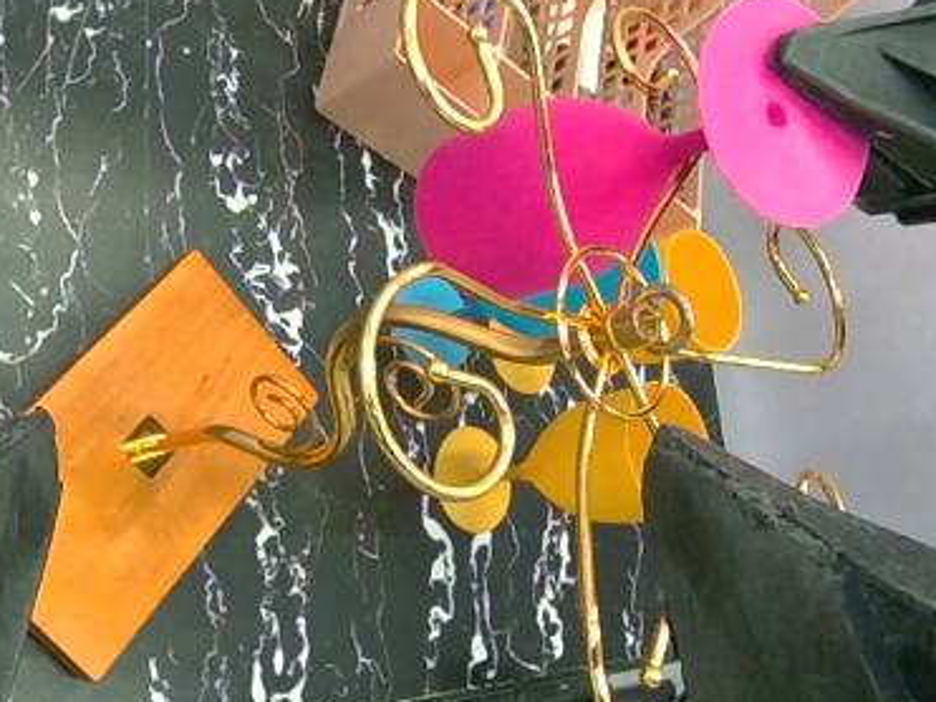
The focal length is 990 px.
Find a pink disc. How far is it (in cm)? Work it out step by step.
Pixel: (783, 152)
Opposite edges: (734, 5), (819, 224)
Size in the image = √((819 - 734)² + (224 - 5)²) = 235 px
Actual size ≈ 7.3 cm
Depth = focal length × actual size / size in the image = 990 × 7.3 / 235 = 30.8 cm
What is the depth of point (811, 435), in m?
0.895
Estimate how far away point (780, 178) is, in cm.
30.5
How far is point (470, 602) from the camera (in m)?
0.674
